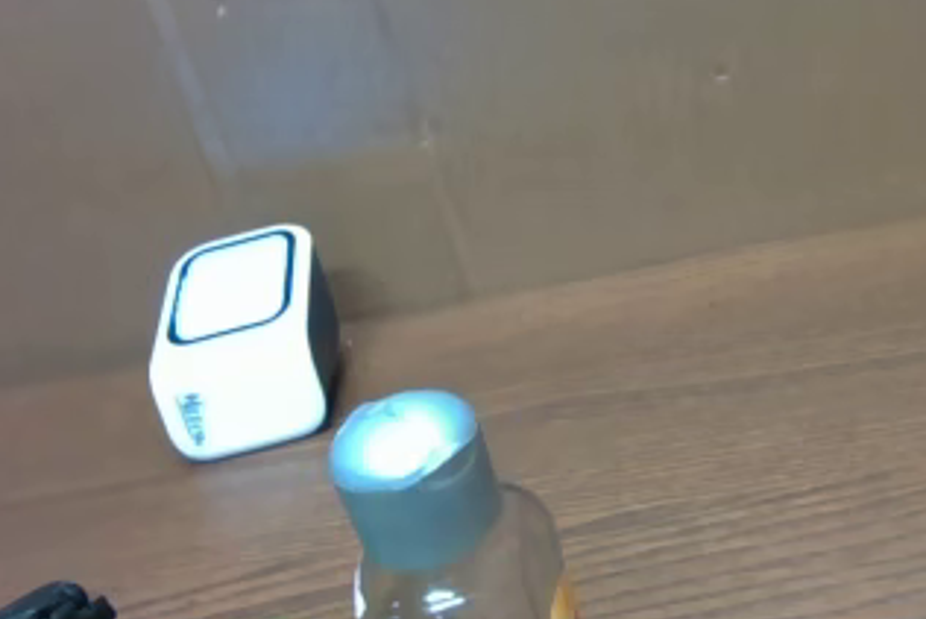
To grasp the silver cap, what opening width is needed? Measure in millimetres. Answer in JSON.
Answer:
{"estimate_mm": 29}
